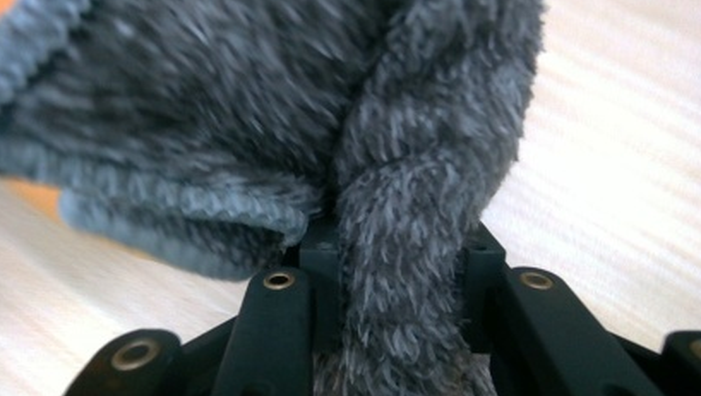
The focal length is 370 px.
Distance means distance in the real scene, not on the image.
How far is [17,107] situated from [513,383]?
0.327 feet

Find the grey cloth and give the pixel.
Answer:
(247, 102)

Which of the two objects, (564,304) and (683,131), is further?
(683,131)

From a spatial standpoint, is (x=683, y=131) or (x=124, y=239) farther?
(x=683, y=131)

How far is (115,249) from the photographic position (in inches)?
5.84

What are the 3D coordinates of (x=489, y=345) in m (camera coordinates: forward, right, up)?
(0.078, 0.029, -0.031)

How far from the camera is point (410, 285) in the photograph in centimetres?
7.4

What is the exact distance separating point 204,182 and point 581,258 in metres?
0.149

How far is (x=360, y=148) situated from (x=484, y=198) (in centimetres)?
2.9

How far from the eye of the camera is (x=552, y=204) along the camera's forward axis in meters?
0.158

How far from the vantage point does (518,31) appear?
2.92 inches

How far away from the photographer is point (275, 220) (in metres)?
0.085

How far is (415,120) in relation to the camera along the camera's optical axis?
76 mm

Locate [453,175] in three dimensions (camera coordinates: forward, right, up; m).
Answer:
(0.075, 0.021, 0.005)

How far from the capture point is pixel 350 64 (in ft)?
0.254

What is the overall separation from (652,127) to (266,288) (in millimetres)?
189

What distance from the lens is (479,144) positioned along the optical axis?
7.6 cm

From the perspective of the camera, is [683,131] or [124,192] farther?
[683,131]
